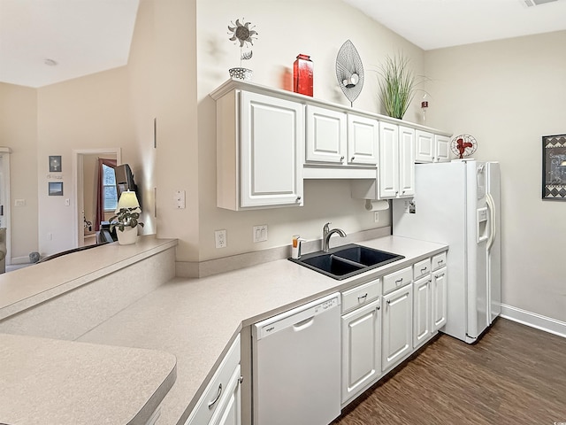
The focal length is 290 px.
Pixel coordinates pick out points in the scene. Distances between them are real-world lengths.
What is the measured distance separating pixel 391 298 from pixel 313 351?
83 cm

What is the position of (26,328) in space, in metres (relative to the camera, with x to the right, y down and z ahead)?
(-0.86, 0.39, 0.98)

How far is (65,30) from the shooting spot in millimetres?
3309

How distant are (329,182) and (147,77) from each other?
1902mm

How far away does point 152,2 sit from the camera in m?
2.10

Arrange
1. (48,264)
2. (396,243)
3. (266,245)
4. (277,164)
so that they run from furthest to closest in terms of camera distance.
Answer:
1. (396,243)
2. (266,245)
3. (277,164)
4. (48,264)

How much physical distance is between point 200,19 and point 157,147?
86 cm

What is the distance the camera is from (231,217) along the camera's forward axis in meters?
2.03

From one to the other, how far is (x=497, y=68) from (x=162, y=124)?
11.6 ft

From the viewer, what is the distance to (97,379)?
570 mm

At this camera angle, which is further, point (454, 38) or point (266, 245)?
point (454, 38)

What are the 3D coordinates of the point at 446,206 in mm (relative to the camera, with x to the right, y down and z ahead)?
(1541, -54, 2748)

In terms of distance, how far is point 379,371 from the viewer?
2074mm

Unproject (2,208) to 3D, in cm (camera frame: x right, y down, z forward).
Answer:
(-504, -7, 523)

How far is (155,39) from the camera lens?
79.1 inches

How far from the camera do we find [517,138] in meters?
3.08

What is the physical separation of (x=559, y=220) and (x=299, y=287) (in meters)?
2.92

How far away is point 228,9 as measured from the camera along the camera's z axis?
6.45ft

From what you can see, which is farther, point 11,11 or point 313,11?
point 11,11

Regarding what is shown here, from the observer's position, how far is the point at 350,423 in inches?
71.1

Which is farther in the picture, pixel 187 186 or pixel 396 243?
pixel 396 243

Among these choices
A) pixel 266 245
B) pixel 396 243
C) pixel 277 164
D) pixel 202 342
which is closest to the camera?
pixel 202 342

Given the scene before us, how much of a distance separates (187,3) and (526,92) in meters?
3.35
